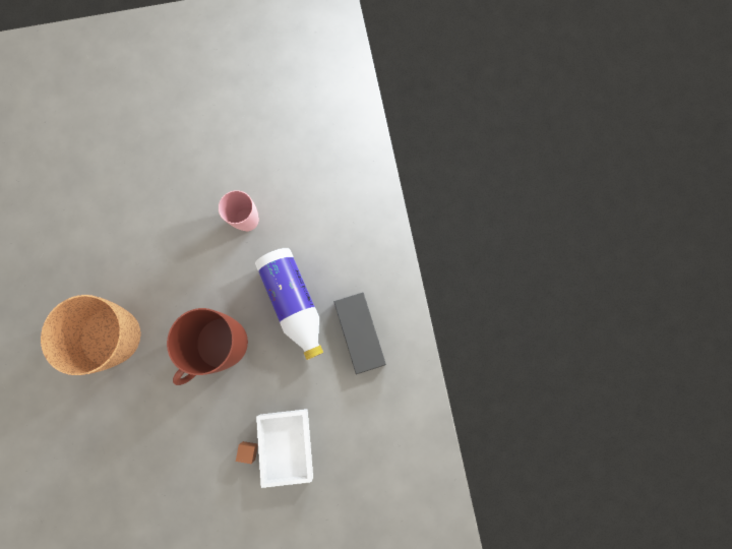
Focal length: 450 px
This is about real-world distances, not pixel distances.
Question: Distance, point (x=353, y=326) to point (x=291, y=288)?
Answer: ~12.0 cm

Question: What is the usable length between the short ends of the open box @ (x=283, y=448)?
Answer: ~9.7 cm

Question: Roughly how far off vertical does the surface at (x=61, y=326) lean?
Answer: ~7°

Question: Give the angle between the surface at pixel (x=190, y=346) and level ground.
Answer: ~85°

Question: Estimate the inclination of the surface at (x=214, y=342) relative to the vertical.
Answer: ~90°

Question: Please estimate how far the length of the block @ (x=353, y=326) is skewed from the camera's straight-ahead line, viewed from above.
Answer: ~19°

